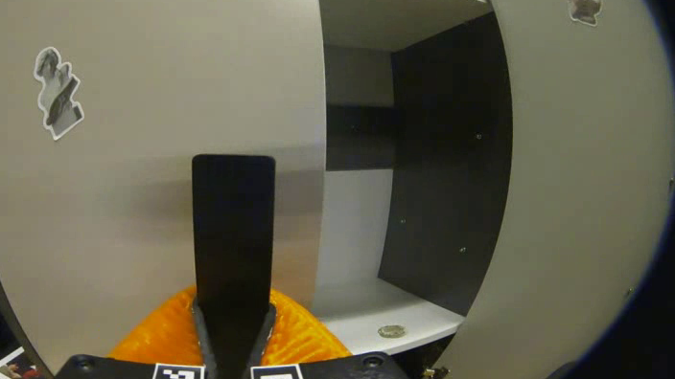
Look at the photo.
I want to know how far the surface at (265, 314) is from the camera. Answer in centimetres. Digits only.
11.6
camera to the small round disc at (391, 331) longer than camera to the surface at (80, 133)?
yes
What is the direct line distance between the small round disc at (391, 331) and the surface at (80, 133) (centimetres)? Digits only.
40.0
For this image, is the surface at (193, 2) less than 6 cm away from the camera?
no
